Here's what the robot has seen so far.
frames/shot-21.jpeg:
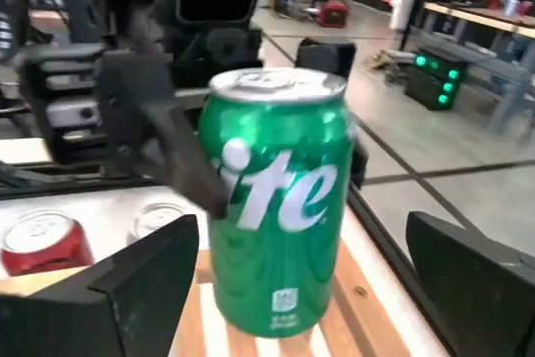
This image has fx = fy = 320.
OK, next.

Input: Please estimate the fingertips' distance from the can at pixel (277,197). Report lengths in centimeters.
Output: 1.6
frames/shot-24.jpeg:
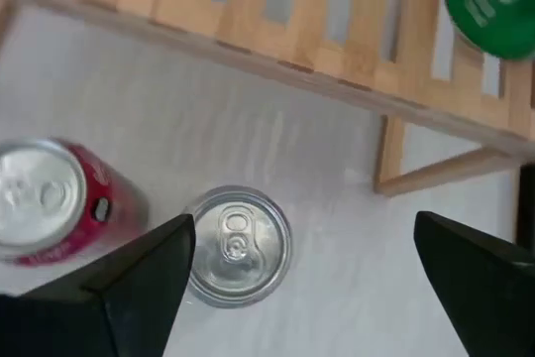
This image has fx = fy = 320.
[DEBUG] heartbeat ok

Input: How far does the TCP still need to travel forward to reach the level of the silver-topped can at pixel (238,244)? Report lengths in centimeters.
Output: 4.0
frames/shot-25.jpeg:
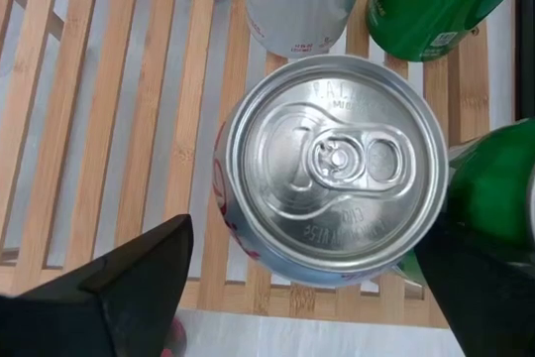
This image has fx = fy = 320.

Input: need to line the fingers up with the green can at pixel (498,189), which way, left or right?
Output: right
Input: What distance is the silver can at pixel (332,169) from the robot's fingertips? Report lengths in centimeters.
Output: 3.3
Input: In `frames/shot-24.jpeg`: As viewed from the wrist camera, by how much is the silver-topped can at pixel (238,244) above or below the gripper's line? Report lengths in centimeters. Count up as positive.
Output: -3.0
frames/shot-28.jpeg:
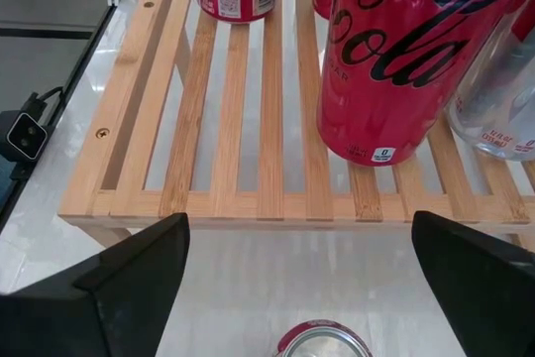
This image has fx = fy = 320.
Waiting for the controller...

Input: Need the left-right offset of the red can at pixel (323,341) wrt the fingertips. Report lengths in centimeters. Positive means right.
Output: 1.9
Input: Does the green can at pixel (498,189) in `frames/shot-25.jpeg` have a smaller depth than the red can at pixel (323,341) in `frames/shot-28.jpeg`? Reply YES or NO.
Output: YES
